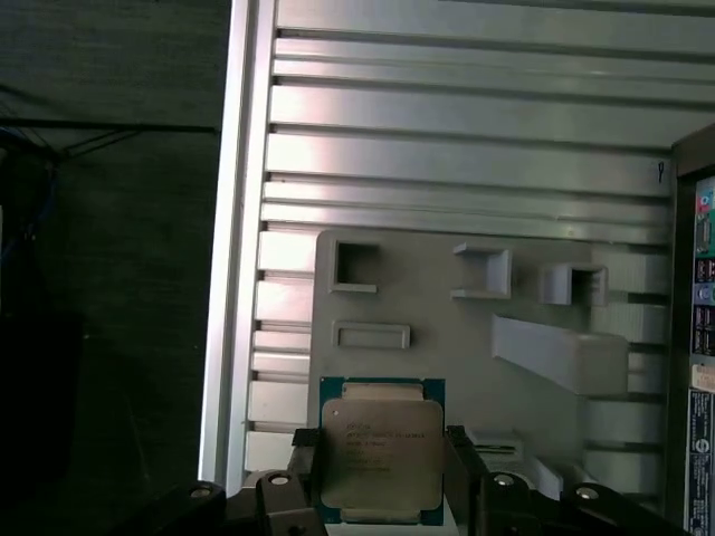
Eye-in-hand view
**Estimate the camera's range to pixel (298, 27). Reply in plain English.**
Pixel (298, 27) appears at a camera distance of 362 mm.

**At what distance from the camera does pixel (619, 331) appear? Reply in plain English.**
From the lens, pixel (619, 331) is about 352 mm away.

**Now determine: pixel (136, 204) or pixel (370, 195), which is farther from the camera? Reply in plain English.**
Of pixel (136, 204) and pixel (370, 195), the camera is farther from pixel (136, 204).

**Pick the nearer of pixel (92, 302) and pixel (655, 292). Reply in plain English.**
Pixel (92, 302) and pixel (655, 292) differ in depth, and the closer of them is pixel (655, 292).

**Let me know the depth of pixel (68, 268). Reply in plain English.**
The z-distance from the camera to pixel (68, 268) is 1204 mm.

